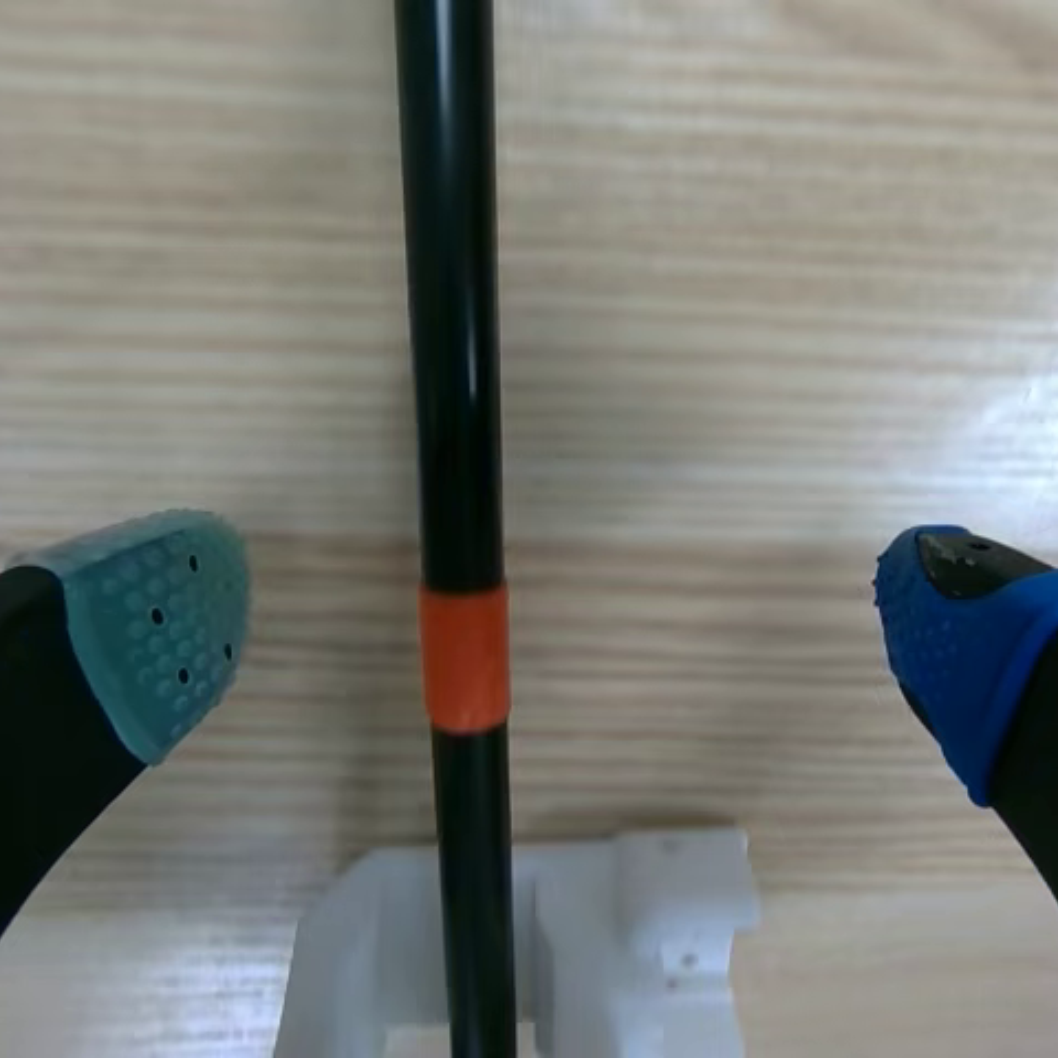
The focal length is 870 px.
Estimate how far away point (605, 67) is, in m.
0.120
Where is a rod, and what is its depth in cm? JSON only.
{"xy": [446, 331], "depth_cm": 11.0}
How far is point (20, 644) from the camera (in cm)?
7.9
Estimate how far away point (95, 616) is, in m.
0.088
